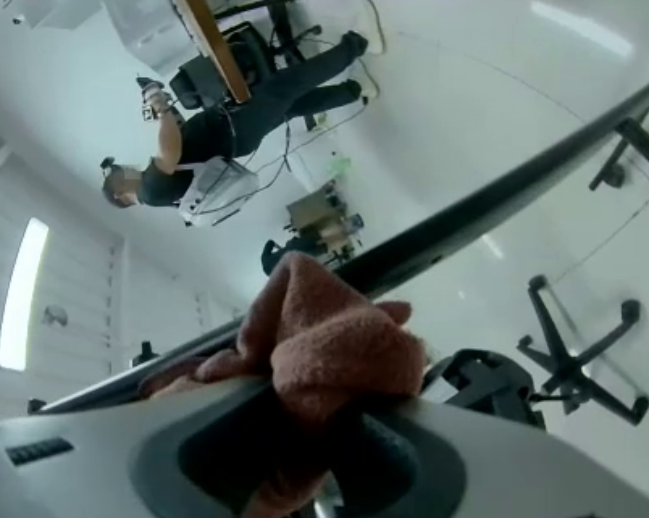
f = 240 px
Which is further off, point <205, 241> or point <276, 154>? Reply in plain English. Point <205, 241>, I'd say.
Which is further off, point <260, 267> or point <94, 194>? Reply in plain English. Point <260, 267>, I'd say.
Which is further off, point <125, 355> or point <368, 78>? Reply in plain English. Point <125, 355>, I'd say.
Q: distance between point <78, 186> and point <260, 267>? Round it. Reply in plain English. About 2.9m, straight-line.
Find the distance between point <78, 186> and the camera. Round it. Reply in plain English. Close to 1.7m.
